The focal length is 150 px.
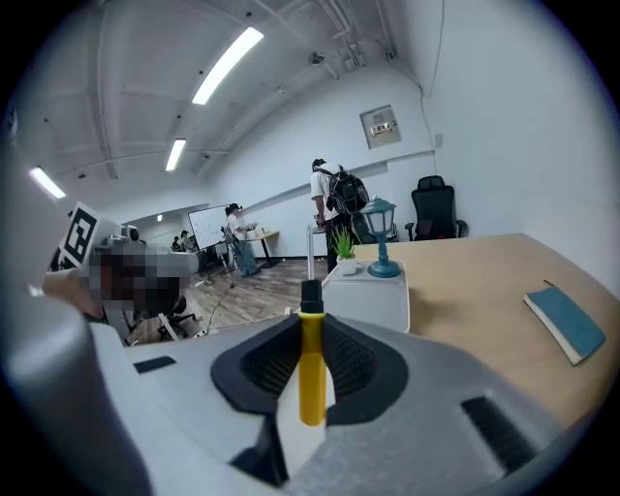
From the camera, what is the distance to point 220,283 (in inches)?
111.51

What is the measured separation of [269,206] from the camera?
314.1cm

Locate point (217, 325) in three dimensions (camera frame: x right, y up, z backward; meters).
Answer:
(-1.145, -1.020, -1.469)

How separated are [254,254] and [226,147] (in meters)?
2.941

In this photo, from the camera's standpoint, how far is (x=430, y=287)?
0.341m

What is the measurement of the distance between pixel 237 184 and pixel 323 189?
2975mm

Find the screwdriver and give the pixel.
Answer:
[310, 366]

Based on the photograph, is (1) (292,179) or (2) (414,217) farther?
(1) (292,179)

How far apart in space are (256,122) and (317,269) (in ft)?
10.569

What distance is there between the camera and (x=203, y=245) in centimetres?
302.2

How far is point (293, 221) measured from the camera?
2.950m

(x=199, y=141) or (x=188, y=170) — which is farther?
(x=188, y=170)

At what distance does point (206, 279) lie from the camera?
326.6 cm

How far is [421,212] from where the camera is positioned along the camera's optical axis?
1.482 metres

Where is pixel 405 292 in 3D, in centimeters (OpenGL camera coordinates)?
(18.9, -9.8, -25.4)

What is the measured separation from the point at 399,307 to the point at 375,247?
1.901 feet

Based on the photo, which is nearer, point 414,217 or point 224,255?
point 414,217

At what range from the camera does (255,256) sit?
4.019m
